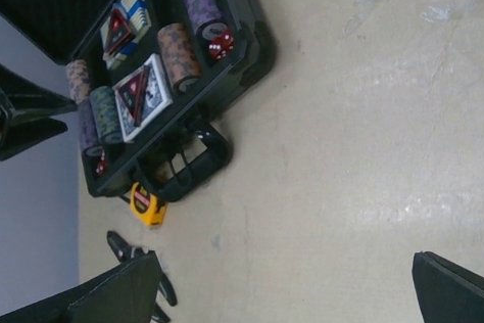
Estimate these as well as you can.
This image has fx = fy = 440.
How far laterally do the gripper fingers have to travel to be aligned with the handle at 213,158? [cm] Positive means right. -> -7.9
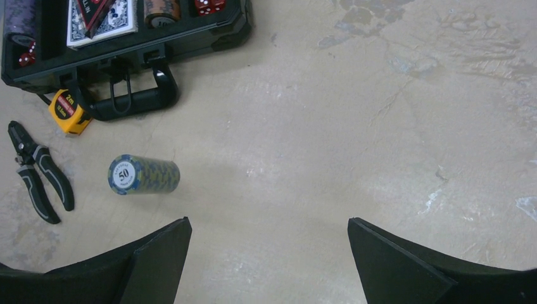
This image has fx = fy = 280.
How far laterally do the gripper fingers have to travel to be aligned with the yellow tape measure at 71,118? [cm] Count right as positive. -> -25.7
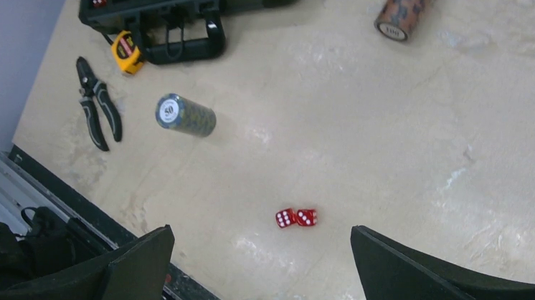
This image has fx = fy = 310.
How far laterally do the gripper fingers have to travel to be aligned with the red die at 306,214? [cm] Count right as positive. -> 4.5
